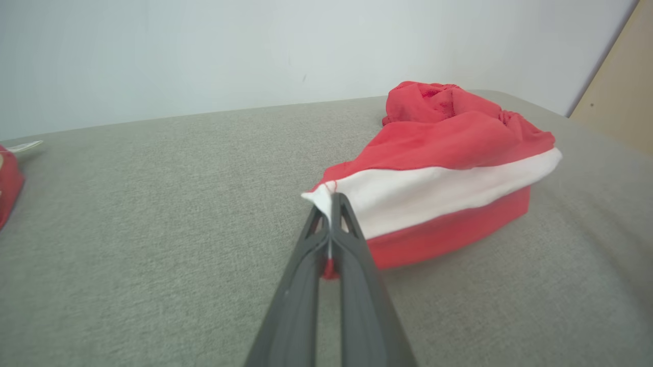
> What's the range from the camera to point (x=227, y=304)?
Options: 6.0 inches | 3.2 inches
6.0 inches
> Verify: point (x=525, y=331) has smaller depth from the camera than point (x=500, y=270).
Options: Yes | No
Yes
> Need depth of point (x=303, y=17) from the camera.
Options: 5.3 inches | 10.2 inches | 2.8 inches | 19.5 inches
19.5 inches
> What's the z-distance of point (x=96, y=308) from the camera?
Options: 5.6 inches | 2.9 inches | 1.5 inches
5.6 inches
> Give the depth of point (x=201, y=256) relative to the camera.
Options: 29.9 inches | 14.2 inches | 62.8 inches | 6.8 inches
6.8 inches
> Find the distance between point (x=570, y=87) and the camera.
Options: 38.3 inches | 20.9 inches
38.3 inches
